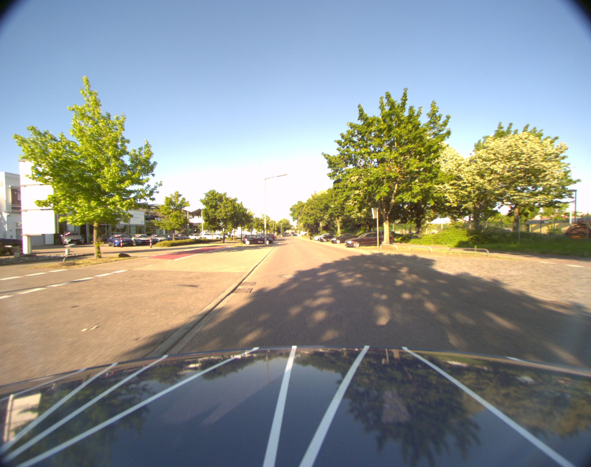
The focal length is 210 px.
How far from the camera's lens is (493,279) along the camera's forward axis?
736 cm

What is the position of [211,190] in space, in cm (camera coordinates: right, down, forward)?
(-1265, -633, 3216)

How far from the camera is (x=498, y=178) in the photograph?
18308 mm

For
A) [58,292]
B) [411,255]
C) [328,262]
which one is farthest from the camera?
[411,255]

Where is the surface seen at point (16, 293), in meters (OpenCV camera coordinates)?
(-7.52, 1.61, 5.69)

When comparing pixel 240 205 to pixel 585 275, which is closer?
pixel 585 275

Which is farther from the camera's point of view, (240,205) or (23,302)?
(240,205)

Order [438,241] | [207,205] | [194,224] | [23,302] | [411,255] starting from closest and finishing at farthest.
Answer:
1. [23,302]
2. [411,255]
3. [438,241]
4. [207,205]
5. [194,224]

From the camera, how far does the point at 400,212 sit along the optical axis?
28.8 m

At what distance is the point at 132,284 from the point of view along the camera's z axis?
22.4ft

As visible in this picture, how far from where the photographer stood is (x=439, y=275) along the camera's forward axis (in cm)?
849

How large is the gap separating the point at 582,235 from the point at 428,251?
9.65 m

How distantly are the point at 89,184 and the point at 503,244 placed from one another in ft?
87.1

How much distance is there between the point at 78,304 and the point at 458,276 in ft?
38.4

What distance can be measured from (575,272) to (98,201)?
20.5 metres

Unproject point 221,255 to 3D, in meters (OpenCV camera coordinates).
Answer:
(-5.41, 1.64, 15.59)

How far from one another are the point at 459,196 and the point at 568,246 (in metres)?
8.18

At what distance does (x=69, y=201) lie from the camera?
11.1 meters

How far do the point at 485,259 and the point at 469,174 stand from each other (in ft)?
38.5

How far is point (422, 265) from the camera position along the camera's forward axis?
34.5ft

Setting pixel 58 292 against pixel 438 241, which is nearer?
pixel 58 292

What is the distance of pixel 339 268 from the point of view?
10.1 meters

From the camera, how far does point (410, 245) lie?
2328 centimetres
